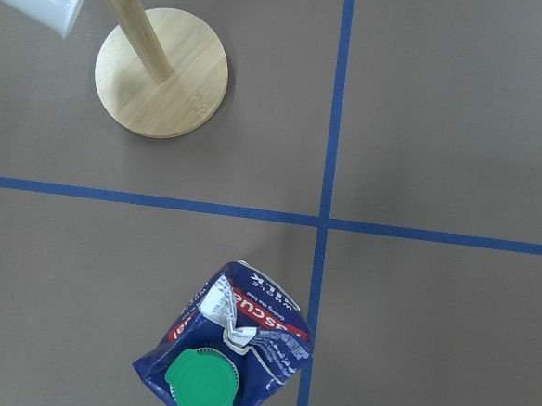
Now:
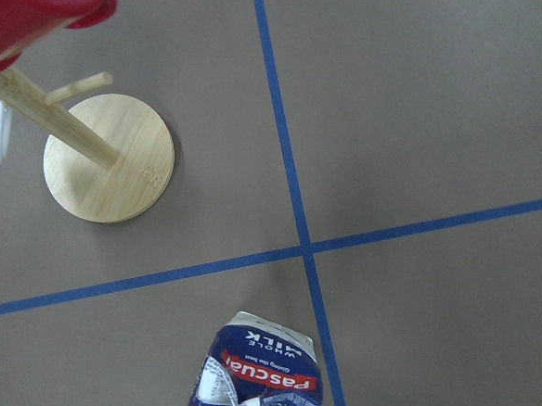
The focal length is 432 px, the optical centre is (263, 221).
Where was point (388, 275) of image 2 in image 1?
[392, 271]
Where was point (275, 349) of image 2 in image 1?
[275, 297]
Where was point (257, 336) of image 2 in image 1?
[261, 281]
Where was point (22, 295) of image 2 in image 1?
[39, 177]
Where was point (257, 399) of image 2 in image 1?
[254, 328]
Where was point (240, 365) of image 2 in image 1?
[241, 298]
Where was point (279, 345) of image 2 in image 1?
[279, 295]
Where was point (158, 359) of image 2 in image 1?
[150, 279]
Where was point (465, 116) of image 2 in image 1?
[517, 145]
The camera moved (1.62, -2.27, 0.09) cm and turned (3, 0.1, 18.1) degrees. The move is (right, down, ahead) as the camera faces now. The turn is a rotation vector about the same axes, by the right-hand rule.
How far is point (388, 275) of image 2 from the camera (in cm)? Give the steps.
In image 1: (392, 271)
Lens distortion: small
Without the rotation = (392, 271) rotated by (-3, -0.1, -18.1) degrees = (405, 251)
Parallax in y = 251 - 275 = -24 px
Pixels from centre = 251 - 221 = 30 px
Depth = (focal length × move down - pixels from centre × move ahead) / parallax = (432 × (-2.27) - 30 × 0.09) / (-24) = (-980.64 - 2.7) / (-24) = -983.34 / (-24) = 41.0 cm
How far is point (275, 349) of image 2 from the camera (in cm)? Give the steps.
In image 1: (275, 297)
Lens distortion: small
Without the rotation = (275, 297) rotated by (-3, -0.1, -18.1) degrees = (301, 313)
Parallax in y = 313 - 349 = -36 px
Pixels from centre = 313 - 221 = 92 px
Depth = (focal length × move down - pixels from centre × move ahead) / parallax = (432 × (-2.27) - 92 × 0.09) / (-36) = (-980.64 - 8.28) / (-36) = -988.92 / (-36) = 27.5 cm
